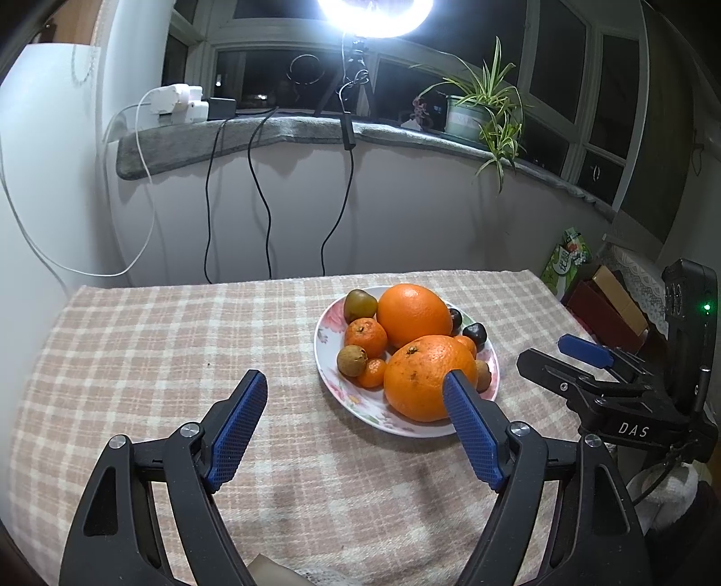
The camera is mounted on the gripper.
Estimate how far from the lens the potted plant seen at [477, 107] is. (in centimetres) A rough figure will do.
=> 46 centimetres
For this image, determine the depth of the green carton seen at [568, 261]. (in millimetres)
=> 684 millimetres
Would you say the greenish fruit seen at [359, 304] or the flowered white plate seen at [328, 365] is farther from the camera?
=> the greenish fruit
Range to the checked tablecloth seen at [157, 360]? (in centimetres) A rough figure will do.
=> 22 centimetres
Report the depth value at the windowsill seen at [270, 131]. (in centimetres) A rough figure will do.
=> 37 centimetres
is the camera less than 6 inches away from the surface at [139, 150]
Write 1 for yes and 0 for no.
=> 0
